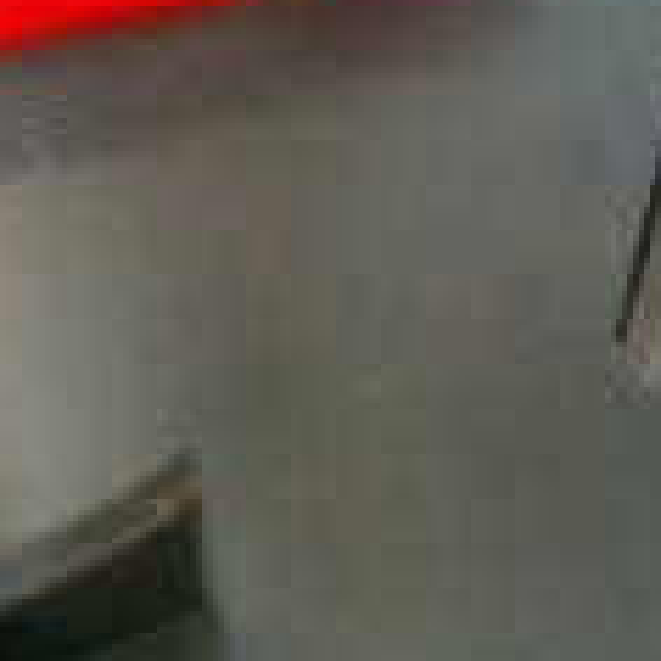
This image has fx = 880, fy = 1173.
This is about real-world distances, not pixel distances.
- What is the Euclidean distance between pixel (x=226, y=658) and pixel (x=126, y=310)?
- 7.3 centimetres
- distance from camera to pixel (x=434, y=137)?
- 26.4 centimetres
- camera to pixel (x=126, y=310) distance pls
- 23.6 centimetres
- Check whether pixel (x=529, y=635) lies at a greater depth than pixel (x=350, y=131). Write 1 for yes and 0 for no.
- 0
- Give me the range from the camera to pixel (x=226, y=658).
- 21.1 centimetres
